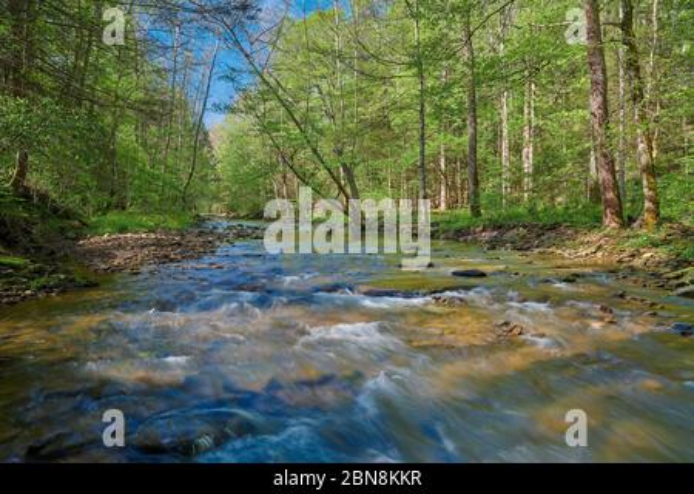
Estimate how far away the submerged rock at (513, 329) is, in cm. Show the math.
Edges: (497, 328), (525, 330)
True size ≈ 30.6 cm
Size in the image = √((525 − 497)² + (330 − 328)²) = 28 px
Focal length ≈ 480 px
Depth = focal length × true size ÷ size in the image = 480 × 30.6 ÷ 28 = 524.6 cm
